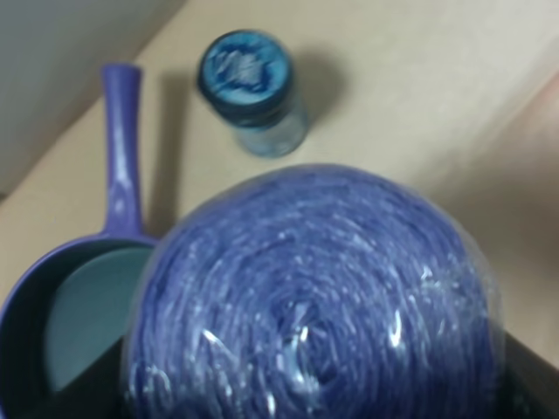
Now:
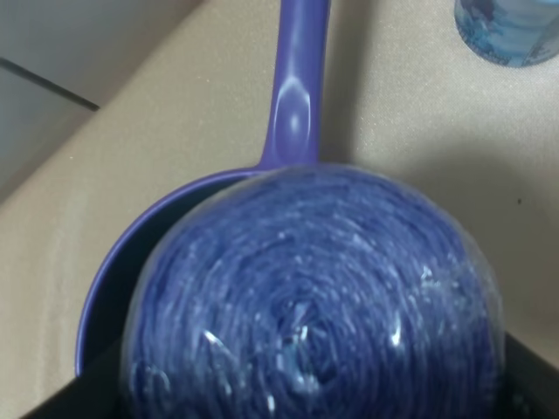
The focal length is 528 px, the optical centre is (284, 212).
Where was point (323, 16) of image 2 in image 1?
[134, 138]
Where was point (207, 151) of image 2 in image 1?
[79, 223]
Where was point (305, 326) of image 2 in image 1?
moved
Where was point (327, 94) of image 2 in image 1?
[159, 180]
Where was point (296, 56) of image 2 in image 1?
[119, 163]
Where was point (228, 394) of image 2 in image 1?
moved
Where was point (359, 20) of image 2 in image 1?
[176, 131]
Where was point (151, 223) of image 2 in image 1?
[34, 275]
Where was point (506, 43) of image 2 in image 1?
[255, 146]
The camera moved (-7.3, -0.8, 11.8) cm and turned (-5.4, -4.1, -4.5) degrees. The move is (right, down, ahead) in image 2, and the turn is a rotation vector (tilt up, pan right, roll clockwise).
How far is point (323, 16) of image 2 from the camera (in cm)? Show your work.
Match in image 1: (134, 138)
Lens distortion: small
With the camera's turn undone = (134, 138) rotated by (5.4, 4.1, 4.5) degrees = (180, 78)
Parallax in x = 180 - 323 = -143 px
Pixels from centre = 180 - 284 = -104 px
Depth = (focal length × move right - pixels from centre × move ahead) / parallax = (528 × (-7.3) - (-104) × 11.8) / (-143) = (-3854.4 - (-1227.2)) / (-143) = -2627.2 / (-143) = 18.4 cm
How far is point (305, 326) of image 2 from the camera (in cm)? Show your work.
Match in image 1: it moved, so can't triangulate
Estimated depth ≈ 7.3 cm
